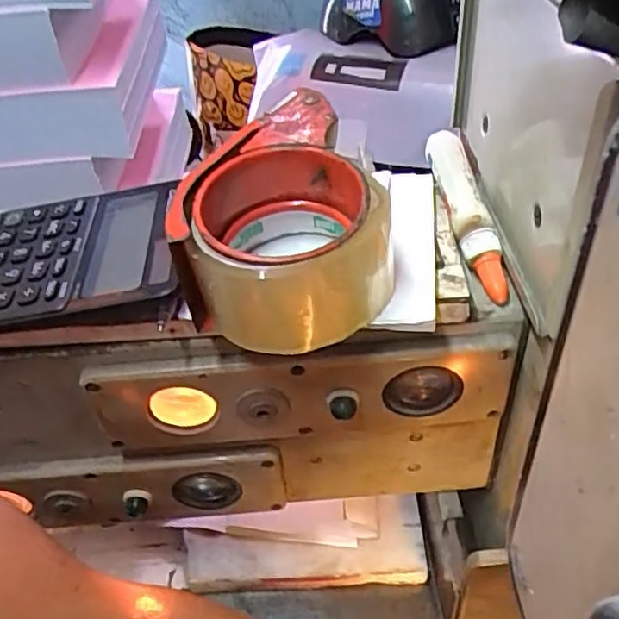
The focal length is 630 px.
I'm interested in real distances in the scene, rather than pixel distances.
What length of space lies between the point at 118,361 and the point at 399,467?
0.655 ft

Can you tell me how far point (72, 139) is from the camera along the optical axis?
0.494m

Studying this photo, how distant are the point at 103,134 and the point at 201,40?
2.987 ft

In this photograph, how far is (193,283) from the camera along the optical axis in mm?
286

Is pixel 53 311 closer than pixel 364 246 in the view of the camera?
No

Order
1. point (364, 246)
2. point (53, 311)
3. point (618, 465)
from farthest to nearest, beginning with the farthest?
point (53, 311), point (364, 246), point (618, 465)

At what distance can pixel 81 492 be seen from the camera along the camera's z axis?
1.339 ft

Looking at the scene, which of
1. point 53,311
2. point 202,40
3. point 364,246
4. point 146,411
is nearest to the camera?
point 364,246

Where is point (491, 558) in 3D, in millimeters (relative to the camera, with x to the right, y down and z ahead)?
(112, 152, 388)

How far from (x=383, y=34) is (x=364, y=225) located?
760 millimetres

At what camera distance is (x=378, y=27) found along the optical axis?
91.3cm

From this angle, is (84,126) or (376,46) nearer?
(84,126)

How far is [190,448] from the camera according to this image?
0.391 metres

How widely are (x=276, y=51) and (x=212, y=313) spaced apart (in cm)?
87.9

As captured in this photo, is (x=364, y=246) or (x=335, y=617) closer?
(x=364, y=246)

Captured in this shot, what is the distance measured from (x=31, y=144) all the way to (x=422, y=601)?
0.472 m

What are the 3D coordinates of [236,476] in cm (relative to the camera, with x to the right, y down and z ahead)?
(-4.7, 10.7, 40.5)

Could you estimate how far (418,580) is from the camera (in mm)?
497

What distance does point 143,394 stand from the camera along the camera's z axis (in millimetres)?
346

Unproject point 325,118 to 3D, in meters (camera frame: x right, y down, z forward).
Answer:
(0.008, -0.098, 0.324)

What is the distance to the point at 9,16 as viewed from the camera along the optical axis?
428 mm

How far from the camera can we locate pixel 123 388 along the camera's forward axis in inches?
13.40

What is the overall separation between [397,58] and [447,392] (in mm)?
677
